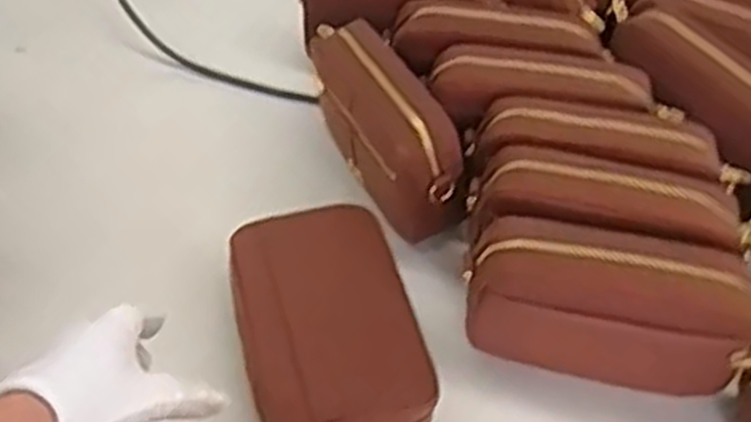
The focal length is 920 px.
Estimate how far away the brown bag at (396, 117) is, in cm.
81.0
